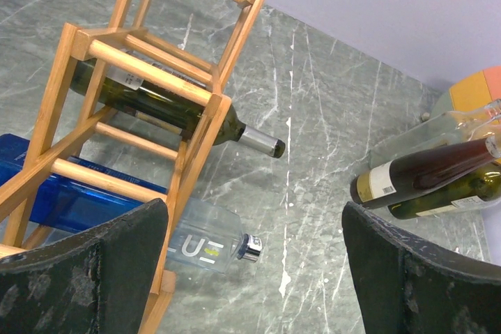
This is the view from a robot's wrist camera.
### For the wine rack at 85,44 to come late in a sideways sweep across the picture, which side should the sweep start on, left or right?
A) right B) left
A) right

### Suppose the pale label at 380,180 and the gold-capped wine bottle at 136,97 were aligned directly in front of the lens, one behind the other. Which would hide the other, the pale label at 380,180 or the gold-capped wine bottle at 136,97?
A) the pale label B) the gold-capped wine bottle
B) the gold-capped wine bottle

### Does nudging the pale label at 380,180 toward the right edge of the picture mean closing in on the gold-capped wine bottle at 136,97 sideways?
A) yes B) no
B) no

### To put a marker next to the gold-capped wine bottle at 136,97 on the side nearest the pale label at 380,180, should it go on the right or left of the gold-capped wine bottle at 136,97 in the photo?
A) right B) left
A) right

